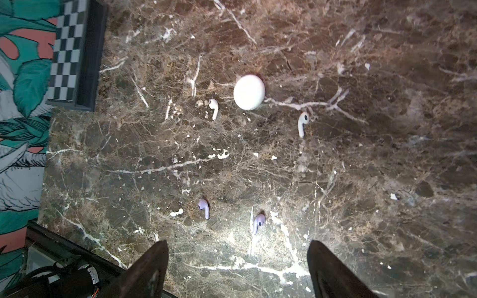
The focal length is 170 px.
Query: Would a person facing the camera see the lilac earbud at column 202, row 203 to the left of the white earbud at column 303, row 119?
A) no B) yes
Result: A)
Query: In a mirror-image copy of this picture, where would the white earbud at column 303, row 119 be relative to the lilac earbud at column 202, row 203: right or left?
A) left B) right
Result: A)
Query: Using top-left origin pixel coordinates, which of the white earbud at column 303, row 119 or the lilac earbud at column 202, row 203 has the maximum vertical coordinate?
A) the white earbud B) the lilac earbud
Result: B)
